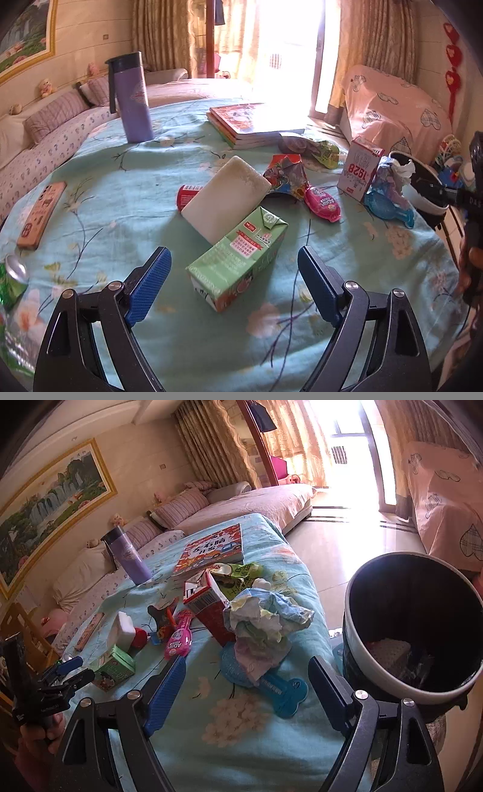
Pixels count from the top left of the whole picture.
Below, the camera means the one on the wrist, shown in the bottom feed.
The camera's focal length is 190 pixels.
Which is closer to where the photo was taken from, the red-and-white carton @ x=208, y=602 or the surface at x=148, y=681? the surface at x=148, y=681
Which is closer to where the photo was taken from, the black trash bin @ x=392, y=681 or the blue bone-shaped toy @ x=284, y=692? the black trash bin
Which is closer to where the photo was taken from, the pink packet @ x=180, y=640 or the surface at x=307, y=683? the surface at x=307, y=683
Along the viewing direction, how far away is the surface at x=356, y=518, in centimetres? approx. 146.6 centimetres
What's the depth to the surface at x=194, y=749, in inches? approx. 5.3 inches
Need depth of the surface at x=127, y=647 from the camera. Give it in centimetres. approx. 26.1 centimetres
